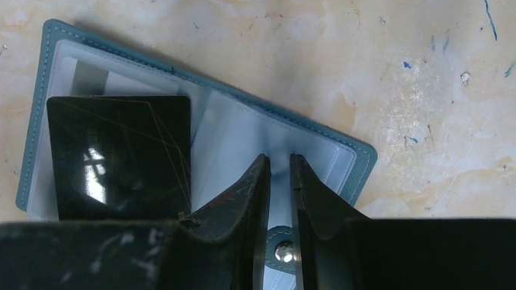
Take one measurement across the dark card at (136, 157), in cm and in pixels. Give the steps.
Actual size ≈ 5.5 cm
Edges: (52, 157), (189, 157)
Apparent size = 189 − 52 = 137 px
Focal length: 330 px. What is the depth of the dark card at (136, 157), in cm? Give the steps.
Depth = focal length × actual size / apparent size = 330 × 5.5 / 137 = 13.2 cm
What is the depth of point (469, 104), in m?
0.145
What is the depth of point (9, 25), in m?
0.155
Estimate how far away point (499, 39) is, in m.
0.138
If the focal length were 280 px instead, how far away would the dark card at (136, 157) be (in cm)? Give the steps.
Depth = focal length × actual size / apparent size = 280 × 5.5 / 137 = 11.2 cm
